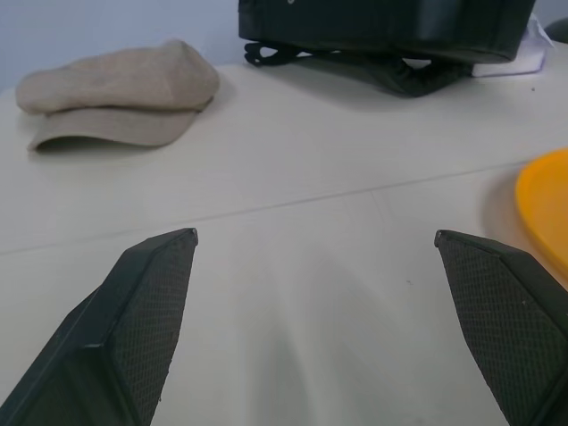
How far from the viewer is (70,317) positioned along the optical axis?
0.203 feet

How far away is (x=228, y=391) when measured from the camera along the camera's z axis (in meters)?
0.144

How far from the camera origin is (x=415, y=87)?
40.1 centimetres

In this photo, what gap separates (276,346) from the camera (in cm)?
16.1

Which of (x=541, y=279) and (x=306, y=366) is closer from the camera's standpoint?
(x=541, y=279)

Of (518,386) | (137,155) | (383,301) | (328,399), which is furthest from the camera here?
(137,155)

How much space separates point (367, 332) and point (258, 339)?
51 millimetres

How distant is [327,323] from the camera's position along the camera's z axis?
6.67 inches

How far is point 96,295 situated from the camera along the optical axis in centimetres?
6.5

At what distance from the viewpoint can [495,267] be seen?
73 mm

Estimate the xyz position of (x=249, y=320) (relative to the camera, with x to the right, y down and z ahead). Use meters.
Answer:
(-0.017, 0.053, 0.175)

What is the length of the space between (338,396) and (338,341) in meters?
0.026

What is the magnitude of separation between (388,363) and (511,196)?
0.565ft

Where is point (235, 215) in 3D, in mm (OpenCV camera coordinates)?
(-34, 2, 250)

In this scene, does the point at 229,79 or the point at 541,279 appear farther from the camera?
the point at 229,79

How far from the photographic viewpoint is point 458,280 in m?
0.089

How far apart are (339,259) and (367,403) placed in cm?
8.4

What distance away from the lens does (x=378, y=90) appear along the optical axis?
436mm

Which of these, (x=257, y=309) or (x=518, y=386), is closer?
(x=518, y=386)

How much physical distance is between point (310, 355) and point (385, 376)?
0.033 meters

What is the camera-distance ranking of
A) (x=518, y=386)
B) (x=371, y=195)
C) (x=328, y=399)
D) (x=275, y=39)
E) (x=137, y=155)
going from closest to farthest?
(x=518, y=386)
(x=328, y=399)
(x=371, y=195)
(x=137, y=155)
(x=275, y=39)

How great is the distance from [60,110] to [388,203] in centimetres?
32.6

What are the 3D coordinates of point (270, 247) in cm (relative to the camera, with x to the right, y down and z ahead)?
(-0.8, 2.2, 21.9)
